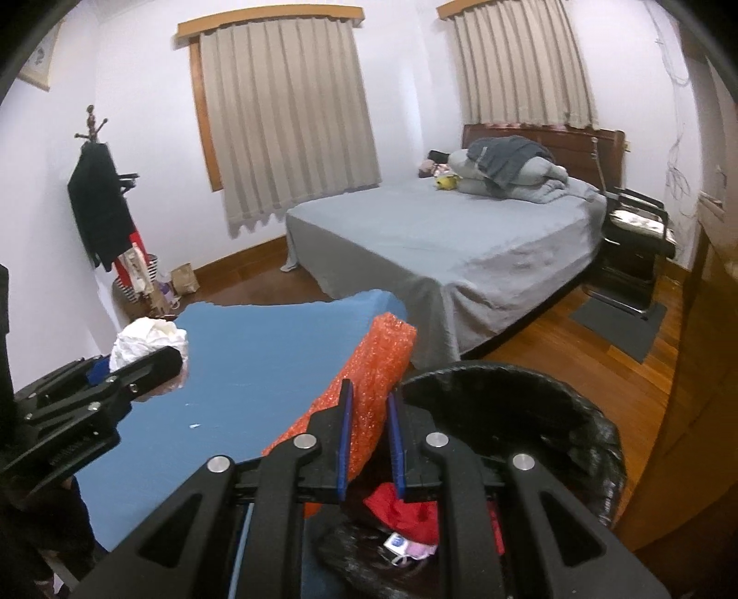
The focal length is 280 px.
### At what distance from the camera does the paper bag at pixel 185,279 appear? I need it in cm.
216 centimetres

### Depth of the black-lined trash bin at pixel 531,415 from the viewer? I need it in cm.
33 centimetres

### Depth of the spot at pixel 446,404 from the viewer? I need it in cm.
37 centimetres

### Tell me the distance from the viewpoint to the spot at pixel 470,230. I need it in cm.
104 centimetres

